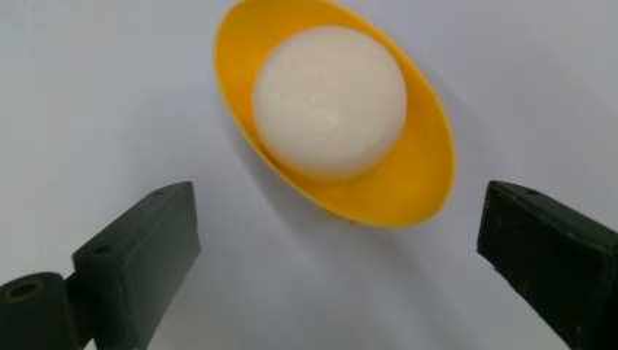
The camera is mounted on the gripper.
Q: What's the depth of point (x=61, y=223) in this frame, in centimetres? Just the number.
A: 19.0
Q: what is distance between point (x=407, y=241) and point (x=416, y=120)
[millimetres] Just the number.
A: 67
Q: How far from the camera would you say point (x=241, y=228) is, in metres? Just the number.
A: 0.181
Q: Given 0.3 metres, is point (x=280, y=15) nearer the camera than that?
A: Yep
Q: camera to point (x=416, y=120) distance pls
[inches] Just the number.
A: 5.8
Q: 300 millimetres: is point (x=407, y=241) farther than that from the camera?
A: Nope
